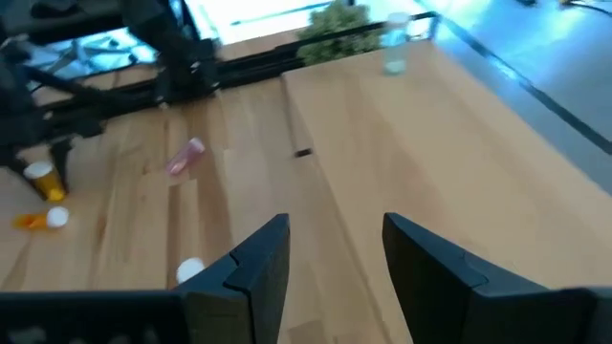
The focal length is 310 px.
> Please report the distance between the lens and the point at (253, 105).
57.5 cm
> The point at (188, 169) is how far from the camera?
48.8 cm
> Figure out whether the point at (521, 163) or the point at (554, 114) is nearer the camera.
The point at (521, 163)
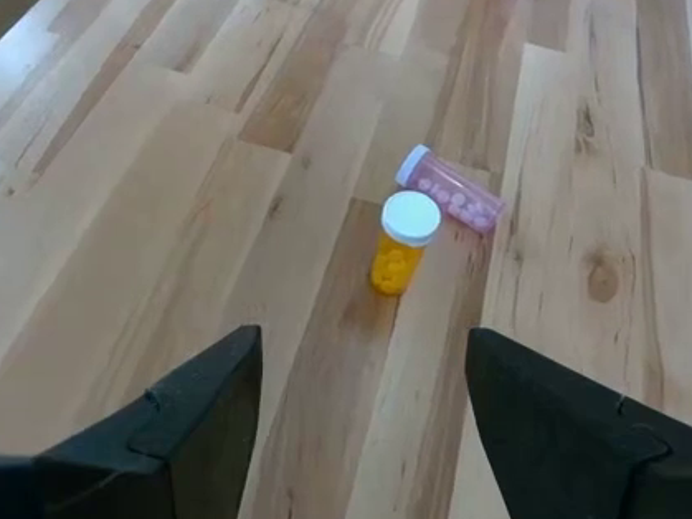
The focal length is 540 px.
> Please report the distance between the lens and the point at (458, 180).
32.8 cm
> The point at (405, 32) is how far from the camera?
42.3 cm
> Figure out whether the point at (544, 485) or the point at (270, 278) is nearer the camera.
The point at (544, 485)
